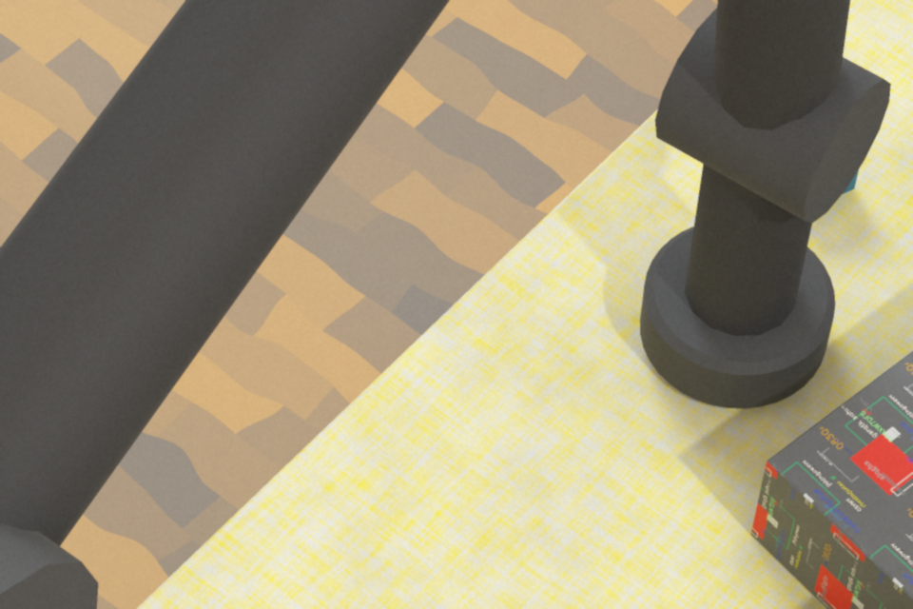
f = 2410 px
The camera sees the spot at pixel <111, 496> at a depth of 2.134 m.
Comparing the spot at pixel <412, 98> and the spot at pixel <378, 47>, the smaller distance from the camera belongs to the spot at pixel <378, 47>.
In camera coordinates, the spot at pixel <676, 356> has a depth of 1.059 m.
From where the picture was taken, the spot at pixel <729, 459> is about 1.061 m away.
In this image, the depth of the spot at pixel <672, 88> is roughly 0.954 m.
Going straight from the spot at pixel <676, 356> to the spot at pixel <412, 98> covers 1.368 m.
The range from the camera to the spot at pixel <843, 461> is 0.988 m.
